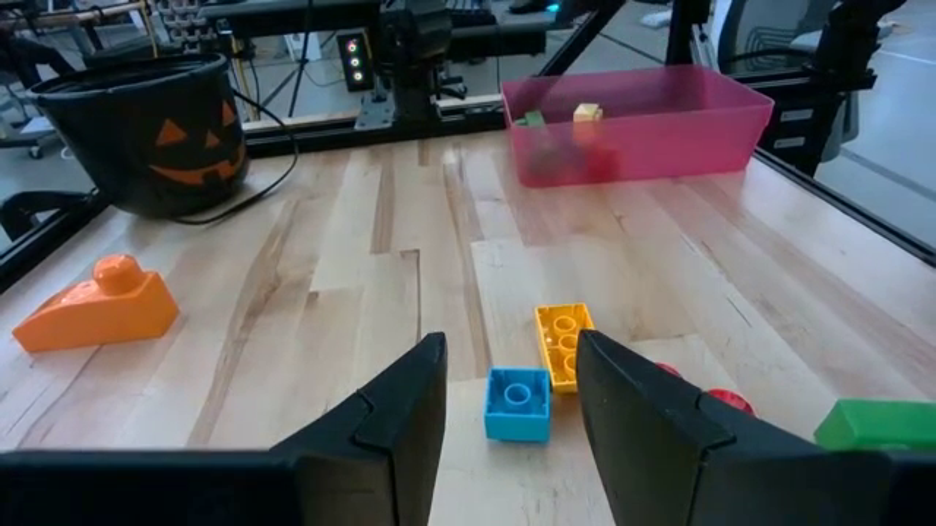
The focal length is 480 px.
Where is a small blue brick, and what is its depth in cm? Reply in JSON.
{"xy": [518, 386], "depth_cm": 24.4}
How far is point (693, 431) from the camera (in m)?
0.06
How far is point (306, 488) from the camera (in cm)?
3.6
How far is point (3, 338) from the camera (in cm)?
34.6
